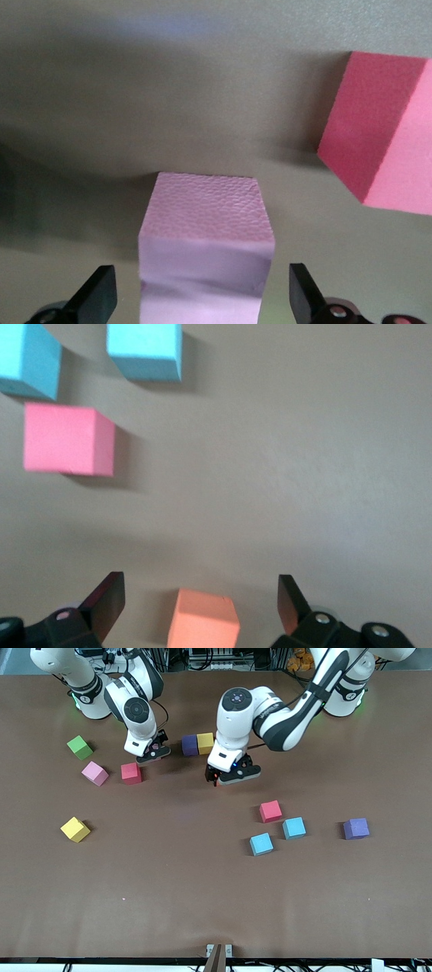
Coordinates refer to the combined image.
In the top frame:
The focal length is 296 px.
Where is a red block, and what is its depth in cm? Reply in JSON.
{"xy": [397, 153], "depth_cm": 10.9}
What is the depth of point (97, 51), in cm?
14.6
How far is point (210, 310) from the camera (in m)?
0.134
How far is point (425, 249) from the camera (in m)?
0.205
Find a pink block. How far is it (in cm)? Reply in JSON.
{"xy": [204, 281], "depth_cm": 12.7}
